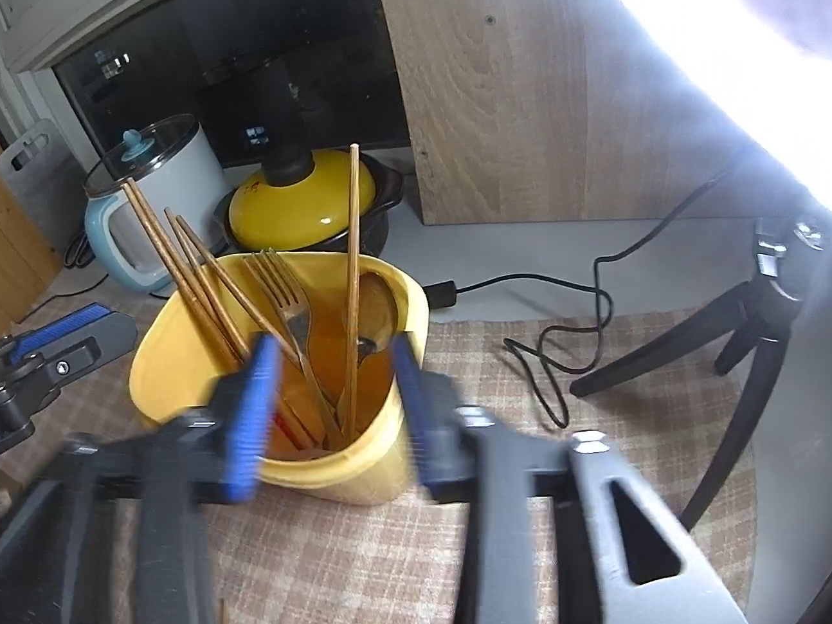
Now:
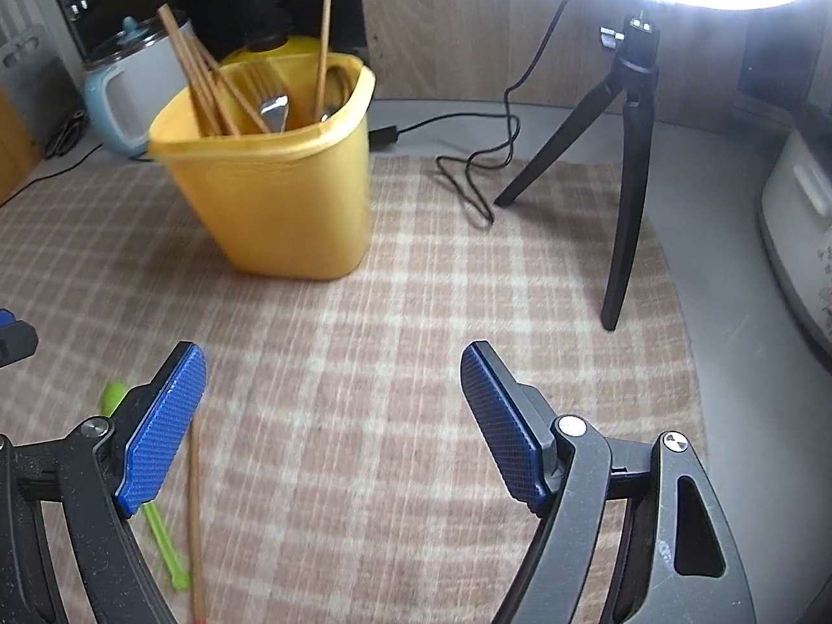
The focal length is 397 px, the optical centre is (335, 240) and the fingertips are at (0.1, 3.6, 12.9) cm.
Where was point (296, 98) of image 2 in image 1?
[322, 301]
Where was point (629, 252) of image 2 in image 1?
[727, 467]
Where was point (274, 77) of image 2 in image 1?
[290, 276]
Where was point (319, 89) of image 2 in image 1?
[351, 309]
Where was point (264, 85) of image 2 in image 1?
[279, 286]
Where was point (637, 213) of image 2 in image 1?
[746, 436]
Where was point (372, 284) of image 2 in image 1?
[419, 512]
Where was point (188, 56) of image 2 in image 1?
[174, 244]
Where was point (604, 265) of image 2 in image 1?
[688, 464]
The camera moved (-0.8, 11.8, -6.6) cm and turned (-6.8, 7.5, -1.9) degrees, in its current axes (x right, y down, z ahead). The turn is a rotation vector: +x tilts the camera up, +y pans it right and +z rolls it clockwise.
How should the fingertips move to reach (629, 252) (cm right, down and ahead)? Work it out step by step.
Match in image 1: (727, 467)
Lens distortion: too large to triangulate
Depth ≈ 20.9 cm
Right of the camera ≈ 19.5 cm
Down from the camera ≈ 0.8 cm
From the fingertips = (right, down, depth) - fingertips = (19.5, 0.8, 20.9) - (0.1, 3.6, 12.9) = (19.4, -2.8, 8.0) cm
Between the fingers? no
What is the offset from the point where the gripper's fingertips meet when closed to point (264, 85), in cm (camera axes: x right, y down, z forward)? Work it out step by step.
Match in image 1: (279, 286)
Lens distortion: too large to triangulate
Depth ≈ 28.9 cm
Right of the camera ≈ -5.5 cm
Down from the camera ≈ -12.1 cm
From the fingertips = (right, down, depth) - fingertips = (-5.5, -12.1, 28.9) - (0.1, 3.6, 12.9) = (-5.6, -15.7, 16.0) cm
Between the fingers? no
